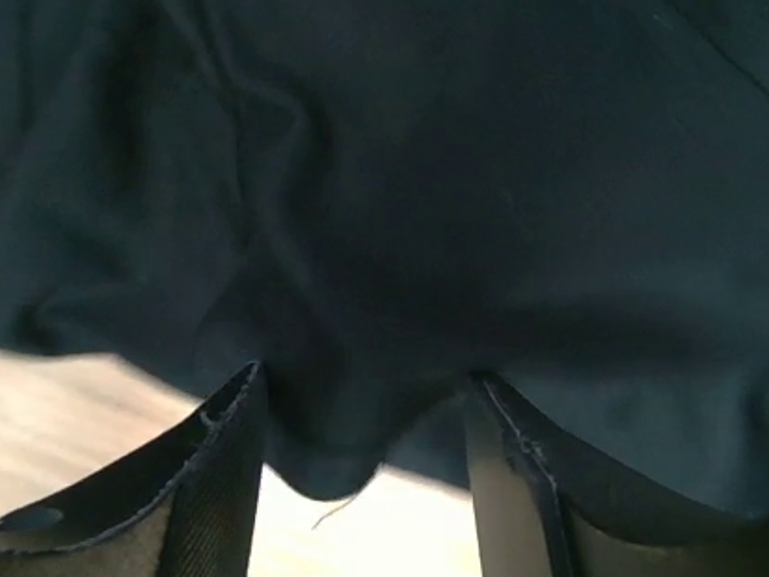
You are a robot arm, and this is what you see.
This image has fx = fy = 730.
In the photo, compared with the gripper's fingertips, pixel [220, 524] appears lower.
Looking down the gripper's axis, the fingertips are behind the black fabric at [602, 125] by 48 millimetres.
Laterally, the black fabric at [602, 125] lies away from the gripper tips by 51 millimetres to the right.
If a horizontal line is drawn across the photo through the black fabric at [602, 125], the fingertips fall below it.
